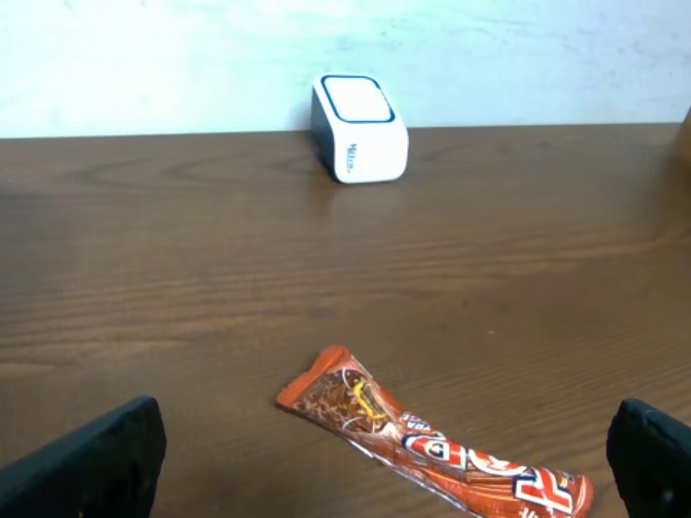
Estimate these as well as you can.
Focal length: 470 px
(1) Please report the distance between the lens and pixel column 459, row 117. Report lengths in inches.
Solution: Somewhere near 28.2in.
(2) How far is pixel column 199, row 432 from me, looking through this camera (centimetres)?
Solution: About 27.1cm.
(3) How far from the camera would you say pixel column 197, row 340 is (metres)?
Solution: 0.326m or so.
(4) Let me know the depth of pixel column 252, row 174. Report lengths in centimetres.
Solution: That's 52.5cm.
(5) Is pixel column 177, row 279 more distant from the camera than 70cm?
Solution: No.
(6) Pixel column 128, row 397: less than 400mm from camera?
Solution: Yes.
